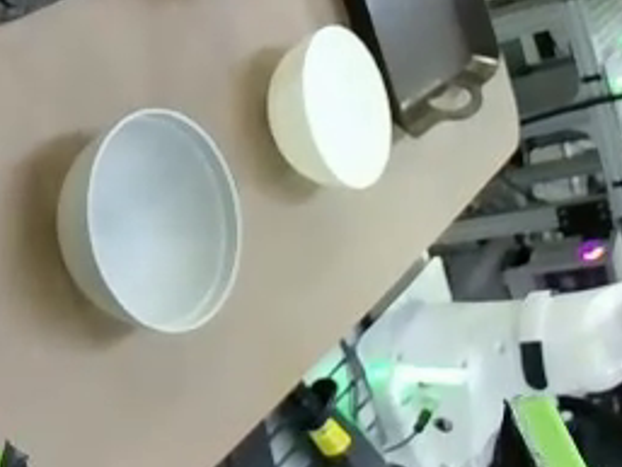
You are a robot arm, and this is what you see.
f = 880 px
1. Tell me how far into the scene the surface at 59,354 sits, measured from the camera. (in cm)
45.4 cm.
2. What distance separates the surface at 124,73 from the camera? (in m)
0.520 m.
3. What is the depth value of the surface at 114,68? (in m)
0.511 m.
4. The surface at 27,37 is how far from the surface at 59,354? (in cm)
17.4 cm.
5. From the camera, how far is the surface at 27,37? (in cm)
45.3 cm.
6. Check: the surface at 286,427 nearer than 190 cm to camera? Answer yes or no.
Yes.
